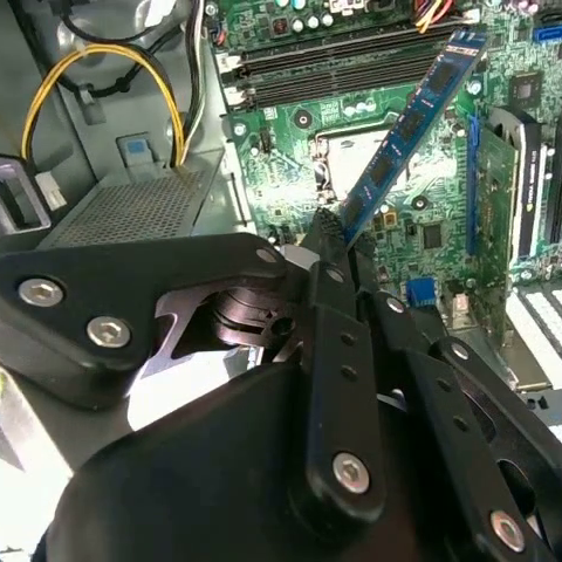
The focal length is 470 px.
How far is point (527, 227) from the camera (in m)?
0.278
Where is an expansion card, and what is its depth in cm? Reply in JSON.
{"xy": [515, 177], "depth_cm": 25.9}
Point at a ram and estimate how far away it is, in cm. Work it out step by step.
Position in the image: (413, 124)
Opposite edges: (344, 228), (476, 30)
Span in the image = √((476 − 344)² + (228 − 30)²) = 238 px
True span ≈ 7.3 cm
Depth = focal length × true span ÷ span in the image = 470 × 7.3 ÷ 238 = 14.4 cm
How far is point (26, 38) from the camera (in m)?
0.278
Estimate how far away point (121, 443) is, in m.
0.061
